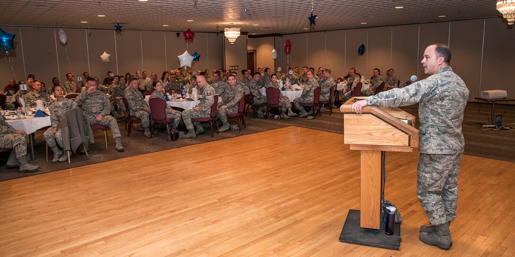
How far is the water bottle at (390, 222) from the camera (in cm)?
342.8
